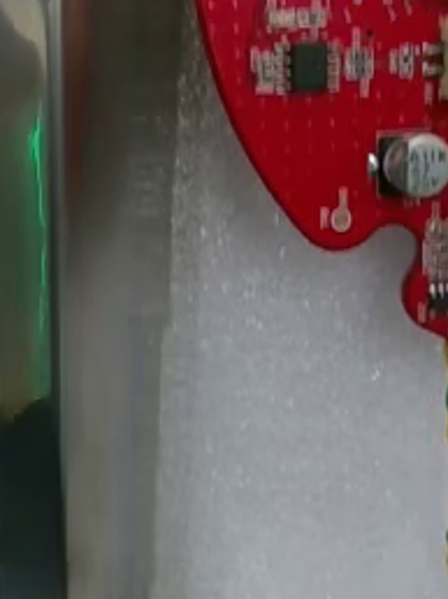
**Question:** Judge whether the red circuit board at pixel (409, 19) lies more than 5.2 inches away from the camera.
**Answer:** no

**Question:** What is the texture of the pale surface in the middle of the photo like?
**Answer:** Grainy, with small bright specks

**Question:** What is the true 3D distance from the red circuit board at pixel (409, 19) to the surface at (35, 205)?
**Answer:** 1.7 inches

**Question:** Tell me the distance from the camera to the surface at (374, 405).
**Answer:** 4.7 inches

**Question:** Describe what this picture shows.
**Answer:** Part of a red circuit board with curved edges lies over a pale, speckled surface, with a blurry grey strip and a shiny edge with a green glow on the left.

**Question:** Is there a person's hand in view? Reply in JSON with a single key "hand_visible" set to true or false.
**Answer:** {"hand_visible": false}

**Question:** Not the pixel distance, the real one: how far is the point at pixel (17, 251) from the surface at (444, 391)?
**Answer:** 2.3 inches

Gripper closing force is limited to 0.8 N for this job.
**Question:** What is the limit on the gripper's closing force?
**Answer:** The closing force is limited to 0.8 N.

